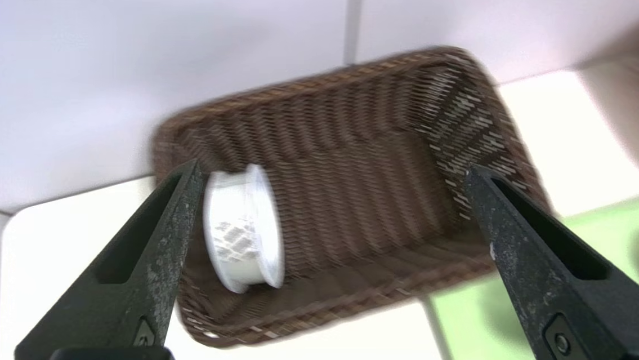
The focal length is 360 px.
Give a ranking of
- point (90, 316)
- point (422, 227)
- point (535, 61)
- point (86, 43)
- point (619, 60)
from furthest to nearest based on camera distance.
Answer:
1. point (619, 60)
2. point (535, 61)
3. point (422, 227)
4. point (86, 43)
5. point (90, 316)

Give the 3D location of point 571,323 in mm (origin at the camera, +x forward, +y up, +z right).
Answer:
(75, -29, 51)

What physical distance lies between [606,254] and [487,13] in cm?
26.4

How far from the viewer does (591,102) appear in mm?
433

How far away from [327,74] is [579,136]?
30.4 cm

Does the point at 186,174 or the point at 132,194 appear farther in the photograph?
the point at 132,194

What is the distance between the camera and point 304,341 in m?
0.348

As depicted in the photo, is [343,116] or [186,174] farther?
[343,116]

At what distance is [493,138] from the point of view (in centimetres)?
31.1

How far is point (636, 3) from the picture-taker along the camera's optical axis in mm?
350

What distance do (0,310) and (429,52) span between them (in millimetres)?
501

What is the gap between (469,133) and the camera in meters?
0.337

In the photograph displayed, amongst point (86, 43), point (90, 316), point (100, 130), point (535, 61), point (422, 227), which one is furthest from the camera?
point (535, 61)

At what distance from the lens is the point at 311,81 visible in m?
0.319

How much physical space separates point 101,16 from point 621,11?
0.447 m

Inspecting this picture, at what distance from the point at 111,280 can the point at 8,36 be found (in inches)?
9.02

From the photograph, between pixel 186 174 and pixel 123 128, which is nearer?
pixel 186 174

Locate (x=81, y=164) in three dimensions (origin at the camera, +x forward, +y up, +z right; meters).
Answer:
(0.357, 0.016, -0.243)

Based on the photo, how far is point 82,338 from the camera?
60 mm

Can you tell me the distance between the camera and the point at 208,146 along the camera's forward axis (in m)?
0.348

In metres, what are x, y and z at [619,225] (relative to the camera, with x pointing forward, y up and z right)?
(0.379, -0.046, 0.305)

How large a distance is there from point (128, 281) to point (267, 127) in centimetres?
28.7

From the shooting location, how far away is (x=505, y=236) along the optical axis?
0.330 ft
